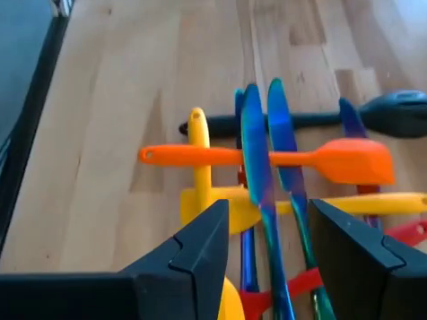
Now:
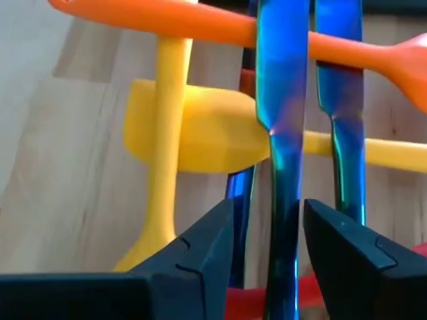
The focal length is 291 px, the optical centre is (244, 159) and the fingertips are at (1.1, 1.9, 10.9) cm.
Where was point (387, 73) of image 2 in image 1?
[313, 165]
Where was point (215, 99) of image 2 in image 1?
[227, 193]
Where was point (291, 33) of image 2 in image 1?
[260, 152]
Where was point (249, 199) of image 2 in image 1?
[254, 246]
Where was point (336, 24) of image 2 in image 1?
[283, 145]
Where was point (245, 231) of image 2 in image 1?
[255, 263]
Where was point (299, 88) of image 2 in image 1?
[269, 179]
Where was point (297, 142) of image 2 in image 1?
[272, 209]
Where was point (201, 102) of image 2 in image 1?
[220, 195]
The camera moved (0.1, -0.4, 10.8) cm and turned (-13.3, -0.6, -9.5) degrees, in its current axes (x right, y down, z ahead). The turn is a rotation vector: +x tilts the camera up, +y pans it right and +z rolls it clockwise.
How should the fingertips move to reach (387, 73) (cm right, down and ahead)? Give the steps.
Match in image 1: (313, 165)
Lens distortion: small
With the camera's turn undone = (313, 165) rotated by (13.3, 0.6, 9.5) degrees = (321, 109)
Shift in x = 321 - 387 = -66 px
Pixels from centre = 321 - 244 = 77 px
Depth = (focal length × move right - pixels from centre × move ahead) / shift = (291 × 0.1 - 77 × 10.8) / (-66) = (29.1 - 831.6) / (-66) = -802.5 / (-66) = 12.2 cm
Right of the camera = (x - centre x) × depth / focal length = (387 - 244) × 12.2 / 291 = 6.0 cm
Down from the camera = (y - centre y) × depth / focal length = (73 - 159) × 12.2 / 291 = -3.6 cm
Offset = (right, down, depth) - fingertips = (6.0, -3.6, 12.2) - (1.1, 1.9, 10.9) = (4.9, -5.5, 1.3) cm
Between the fingers? no
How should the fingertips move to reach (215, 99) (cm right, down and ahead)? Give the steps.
Match in image 1: (227, 193)
Lens distortion: small
With the camera's turn undone = (227, 193) rotated by (13.3, 0.6, 9.5) degrees = (230, 122)
Shift in y = 122 - 99 = 23 px
Pixels from centre = 122 - 159 = -37 px
Depth = (focal length × move down - pixels from centre × move ahead) / shift = (291 × (-0.4) - (-37) × 10.8) / 23 = (-116.4 - (-399.6)) / 23 = 283.2 / 23 = 12.3 cm
Right of the camera = (x - centre x) × depth / focal length = (215 - 244) × 12.3 / 291 = -1.2 cm
Down from the camera = (y - centre y) × depth / focal length = (99 - 159) × 12.3 / 291 = -2.5 cm
Offset = (right, down, depth) - fingertips = (-1.2, -2.5, 12.3) - (1.1, 1.9, 10.9) = (-2.3, -4.4, 1.4) cm
Between the fingers? no
